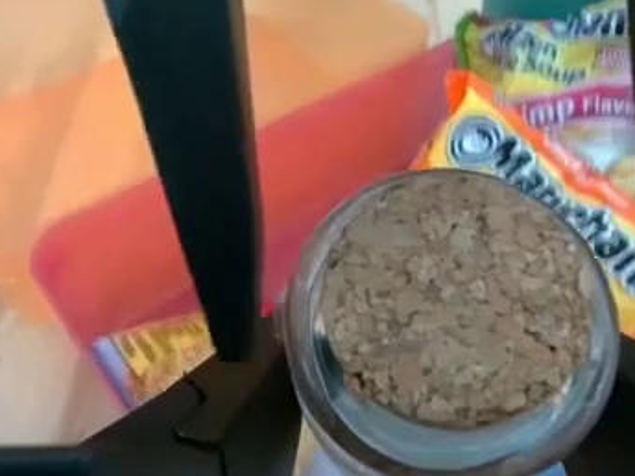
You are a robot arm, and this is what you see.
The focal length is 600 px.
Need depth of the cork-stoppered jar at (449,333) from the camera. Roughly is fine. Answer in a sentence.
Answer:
In camera coordinates, the cork-stoppered jar at (449,333) has a depth of 61 millimetres.
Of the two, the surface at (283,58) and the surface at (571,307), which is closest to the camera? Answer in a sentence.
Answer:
Of the surface at (571,307) and the surface at (283,58), the one nearer the lens is the surface at (571,307).
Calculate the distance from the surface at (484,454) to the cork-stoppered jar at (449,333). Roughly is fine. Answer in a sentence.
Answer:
Taking depth into account, the surface at (484,454) and the cork-stoppered jar at (449,333) are 13 millimetres apart.
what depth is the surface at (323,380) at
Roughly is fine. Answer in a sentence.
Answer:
The image puts the surface at (323,380) at a depth of 64 millimetres.
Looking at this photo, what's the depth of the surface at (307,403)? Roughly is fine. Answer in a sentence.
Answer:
The image puts the surface at (307,403) at a depth of 69 millimetres.
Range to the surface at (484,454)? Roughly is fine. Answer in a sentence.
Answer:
The image puts the surface at (484,454) at a depth of 60 millimetres.
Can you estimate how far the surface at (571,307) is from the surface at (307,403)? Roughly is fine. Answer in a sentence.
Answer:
In the real scene, the surface at (307,403) and the surface at (571,307) are separated by 31 millimetres, point to point.
